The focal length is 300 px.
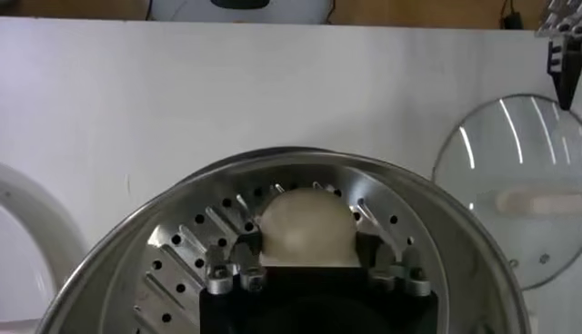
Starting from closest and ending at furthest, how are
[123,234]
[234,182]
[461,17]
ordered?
[123,234], [234,182], [461,17]

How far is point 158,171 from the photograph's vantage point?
35.1 cm

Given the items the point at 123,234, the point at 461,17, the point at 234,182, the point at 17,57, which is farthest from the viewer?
the point at 461,17

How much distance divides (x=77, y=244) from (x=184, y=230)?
210mm

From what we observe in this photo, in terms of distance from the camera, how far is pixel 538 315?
1.495ft

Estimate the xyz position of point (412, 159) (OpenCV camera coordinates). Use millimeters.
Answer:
(160, -12, 404)

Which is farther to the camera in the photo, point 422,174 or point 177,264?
point 422,174

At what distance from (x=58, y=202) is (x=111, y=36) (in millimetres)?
198

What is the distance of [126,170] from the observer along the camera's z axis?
345 mm

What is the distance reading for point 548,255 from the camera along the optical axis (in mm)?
442

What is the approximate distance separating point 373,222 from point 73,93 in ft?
1.15

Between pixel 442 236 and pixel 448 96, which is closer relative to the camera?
pixel 442 236

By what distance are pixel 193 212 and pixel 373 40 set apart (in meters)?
0.32

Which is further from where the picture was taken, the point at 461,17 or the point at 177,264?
the point at 461,17

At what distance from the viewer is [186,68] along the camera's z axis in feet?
1.15

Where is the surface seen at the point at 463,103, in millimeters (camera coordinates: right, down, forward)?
(237, -90, 415)

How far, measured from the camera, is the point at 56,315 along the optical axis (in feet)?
0.49

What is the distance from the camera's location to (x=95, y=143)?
33.7 centimetres

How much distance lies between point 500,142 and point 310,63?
296mm

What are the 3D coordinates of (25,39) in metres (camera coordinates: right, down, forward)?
(-0.290, -0.139, 0.319)

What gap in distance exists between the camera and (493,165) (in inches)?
16.71

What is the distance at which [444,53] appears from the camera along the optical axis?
40.7 centimetres

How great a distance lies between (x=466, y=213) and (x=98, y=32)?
40.1cm
